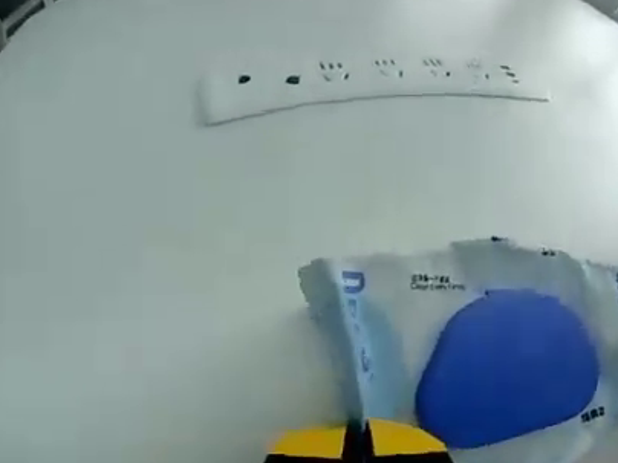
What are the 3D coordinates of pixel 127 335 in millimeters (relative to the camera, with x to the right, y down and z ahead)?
(-92, 47, 136)

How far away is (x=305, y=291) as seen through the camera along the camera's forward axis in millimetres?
143

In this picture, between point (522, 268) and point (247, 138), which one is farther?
point (247, 138)

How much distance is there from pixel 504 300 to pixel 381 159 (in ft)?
0.334

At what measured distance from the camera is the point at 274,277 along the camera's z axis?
0.489 ft

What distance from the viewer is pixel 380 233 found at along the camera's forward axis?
160 millimetres

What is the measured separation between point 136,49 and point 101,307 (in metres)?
0.235

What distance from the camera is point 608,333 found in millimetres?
118

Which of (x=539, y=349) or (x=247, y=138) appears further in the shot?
(x=247, y=138)

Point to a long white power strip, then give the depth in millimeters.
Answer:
[372, 81], 209 millimeters

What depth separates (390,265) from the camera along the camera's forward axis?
0.465 feet

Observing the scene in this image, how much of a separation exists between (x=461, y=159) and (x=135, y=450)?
24.5cm

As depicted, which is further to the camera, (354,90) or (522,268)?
(354,90)

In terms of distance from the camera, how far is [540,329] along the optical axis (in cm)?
12.1

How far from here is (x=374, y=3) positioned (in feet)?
0.889

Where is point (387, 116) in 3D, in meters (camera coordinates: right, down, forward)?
(0.048, -0.075, 0.195)

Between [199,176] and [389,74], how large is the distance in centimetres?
15.1

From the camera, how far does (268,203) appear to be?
165 mm

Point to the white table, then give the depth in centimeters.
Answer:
(89, 268), 15.0 centimeters
